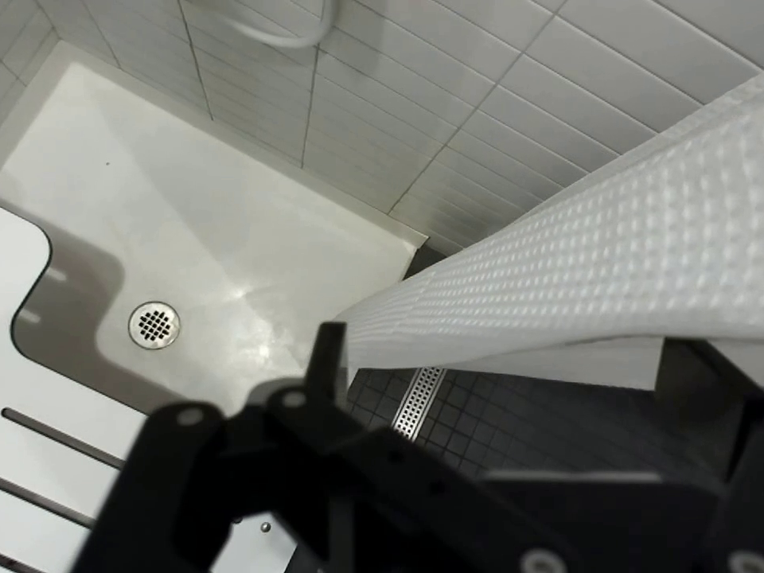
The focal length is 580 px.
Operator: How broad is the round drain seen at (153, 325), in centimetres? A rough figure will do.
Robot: About 13 centimetres.
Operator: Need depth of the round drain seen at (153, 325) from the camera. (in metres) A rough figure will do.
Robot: About 1.51 metres.
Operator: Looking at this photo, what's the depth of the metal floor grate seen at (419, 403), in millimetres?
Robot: About 1531 millimetres.
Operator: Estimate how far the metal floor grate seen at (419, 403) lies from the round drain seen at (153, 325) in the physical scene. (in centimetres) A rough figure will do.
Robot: About 72 centimetres.
